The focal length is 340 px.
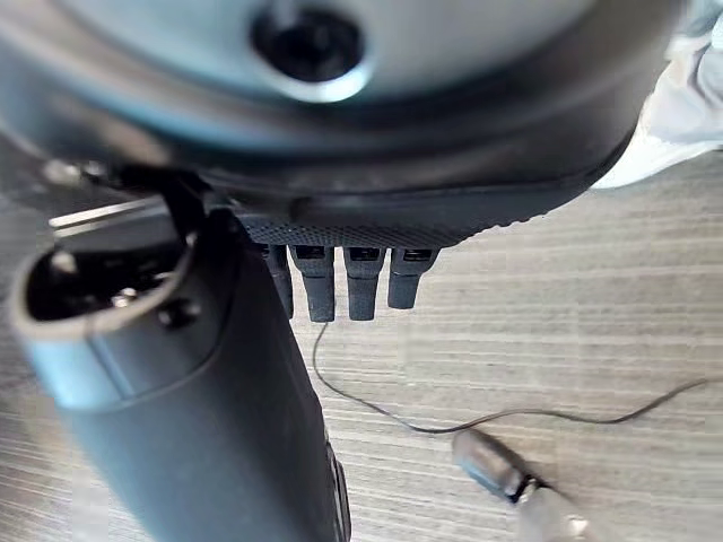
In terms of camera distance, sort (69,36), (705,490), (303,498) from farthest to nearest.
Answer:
(705,490) > (303,498) > (69,36)

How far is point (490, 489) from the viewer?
0.52m

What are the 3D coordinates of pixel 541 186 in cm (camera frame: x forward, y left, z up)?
(7.0, -3.7, 2.0)

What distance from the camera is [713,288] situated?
0.54 meters

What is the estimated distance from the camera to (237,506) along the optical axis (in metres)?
0.06

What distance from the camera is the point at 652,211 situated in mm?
590

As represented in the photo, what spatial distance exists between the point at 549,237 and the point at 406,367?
1.195ft

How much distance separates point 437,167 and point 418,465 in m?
0.66

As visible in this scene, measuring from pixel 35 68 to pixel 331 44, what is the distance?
3.6 cm

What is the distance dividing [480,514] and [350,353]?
0.35 meters

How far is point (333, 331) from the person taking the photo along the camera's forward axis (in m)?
0.73

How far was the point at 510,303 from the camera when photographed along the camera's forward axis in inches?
24.75

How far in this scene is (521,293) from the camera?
2.055 ft

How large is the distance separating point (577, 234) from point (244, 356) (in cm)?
70.6

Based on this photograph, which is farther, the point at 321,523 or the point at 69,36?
the point at 321,523

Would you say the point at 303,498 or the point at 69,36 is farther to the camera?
the point at 303,498

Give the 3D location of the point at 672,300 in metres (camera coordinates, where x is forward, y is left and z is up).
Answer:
(0.549, -0.506, -0.029)

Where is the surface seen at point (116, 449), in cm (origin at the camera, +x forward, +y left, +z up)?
(5.1, 3.7, -2.5)

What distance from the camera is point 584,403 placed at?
55.3 cm

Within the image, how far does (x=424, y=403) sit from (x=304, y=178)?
2.098 ft

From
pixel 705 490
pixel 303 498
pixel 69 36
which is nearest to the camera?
pixel 69 36

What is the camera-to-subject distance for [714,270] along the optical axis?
0.54m

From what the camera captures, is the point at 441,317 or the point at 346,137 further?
the point at 441,317
